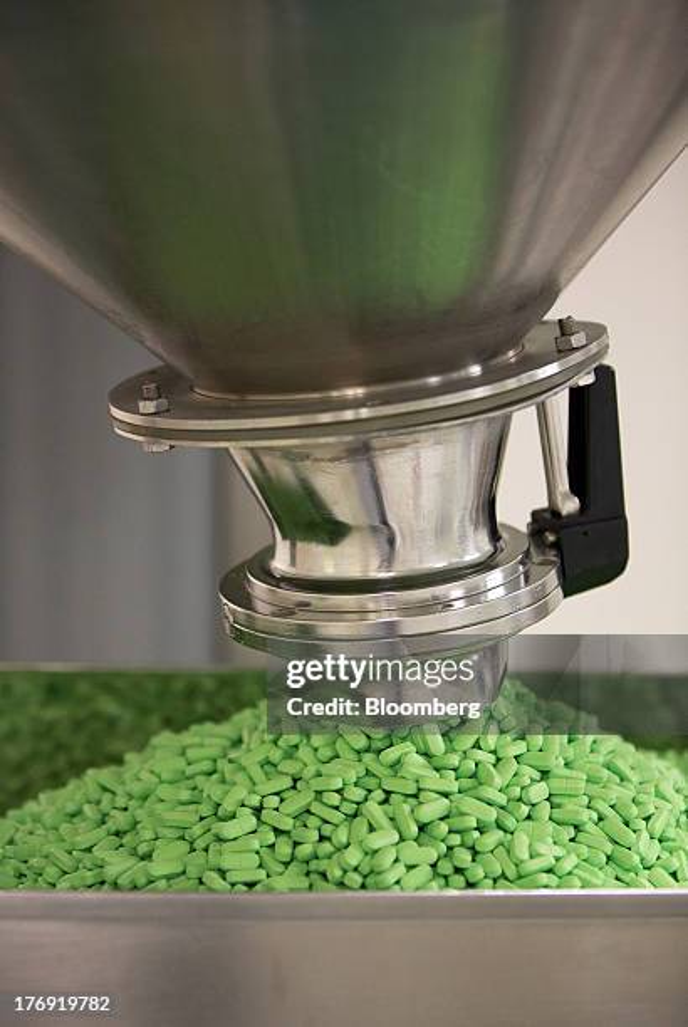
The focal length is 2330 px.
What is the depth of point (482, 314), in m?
0.907
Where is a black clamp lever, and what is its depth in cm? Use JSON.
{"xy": [591, 490], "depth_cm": 108.6}
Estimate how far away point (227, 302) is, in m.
0.877
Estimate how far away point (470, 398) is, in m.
0.920
